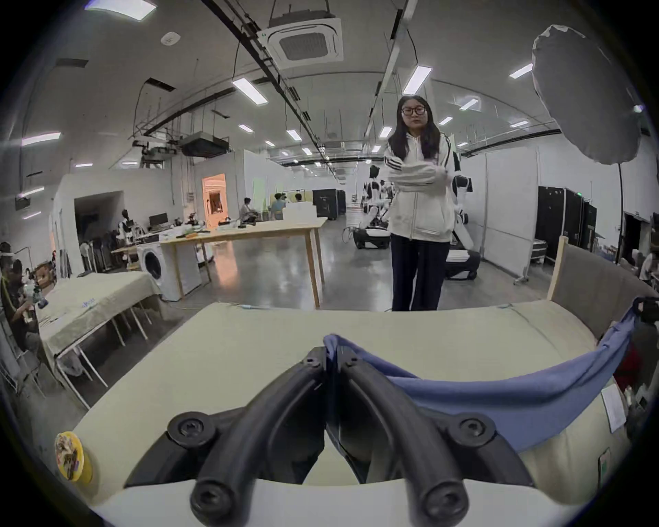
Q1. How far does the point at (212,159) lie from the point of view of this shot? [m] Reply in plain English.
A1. It's roughly 5.55 metres from the lens.

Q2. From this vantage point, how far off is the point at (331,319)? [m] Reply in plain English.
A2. Maybe 0.79 metres.

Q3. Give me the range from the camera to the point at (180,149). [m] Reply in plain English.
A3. Roughly 4.45 metres.

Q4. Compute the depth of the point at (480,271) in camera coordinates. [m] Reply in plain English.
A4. Roughly 2.24 metres.

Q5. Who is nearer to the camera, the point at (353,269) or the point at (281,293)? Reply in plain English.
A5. Closer: the point at (281,293)

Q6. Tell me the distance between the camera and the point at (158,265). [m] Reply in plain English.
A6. Looks like 1.73 metres.

